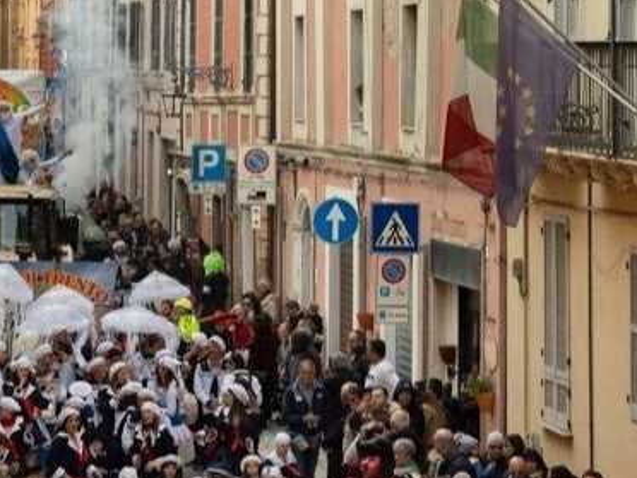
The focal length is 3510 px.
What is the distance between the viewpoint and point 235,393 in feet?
106

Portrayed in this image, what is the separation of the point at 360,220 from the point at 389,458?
36.1 feet

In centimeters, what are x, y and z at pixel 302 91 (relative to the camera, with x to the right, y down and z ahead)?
(-22, -198, 4706)

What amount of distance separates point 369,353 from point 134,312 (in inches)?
189

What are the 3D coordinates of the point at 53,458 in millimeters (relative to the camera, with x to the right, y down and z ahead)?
(-2293, 1899, 30355)

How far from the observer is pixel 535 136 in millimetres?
26236

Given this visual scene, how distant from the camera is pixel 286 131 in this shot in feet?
157

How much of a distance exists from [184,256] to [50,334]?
54.3ft

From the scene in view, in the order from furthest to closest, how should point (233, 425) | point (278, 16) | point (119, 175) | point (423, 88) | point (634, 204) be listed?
point (119, 175) → point (278, 16) → point (423, 88) → point (233, 425) → point (634, 204)

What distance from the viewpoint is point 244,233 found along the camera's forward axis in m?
51.8

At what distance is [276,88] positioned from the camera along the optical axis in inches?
1930

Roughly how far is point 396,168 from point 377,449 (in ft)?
35.7

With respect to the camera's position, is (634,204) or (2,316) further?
(2,316)

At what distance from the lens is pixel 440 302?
119 feet

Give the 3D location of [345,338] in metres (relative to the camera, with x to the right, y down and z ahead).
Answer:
(0.32, 1.20, 42.29)

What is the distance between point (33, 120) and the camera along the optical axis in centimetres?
7000

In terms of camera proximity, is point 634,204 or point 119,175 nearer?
point 634,204

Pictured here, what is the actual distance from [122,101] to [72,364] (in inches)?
1627

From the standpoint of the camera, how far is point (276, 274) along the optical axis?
4790 centimetres

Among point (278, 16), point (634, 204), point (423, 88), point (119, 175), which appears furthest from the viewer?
point (119, 175)

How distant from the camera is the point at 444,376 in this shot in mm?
35893

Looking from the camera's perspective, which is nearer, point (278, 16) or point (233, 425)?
point (233, 425)

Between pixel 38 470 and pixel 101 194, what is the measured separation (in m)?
49.1
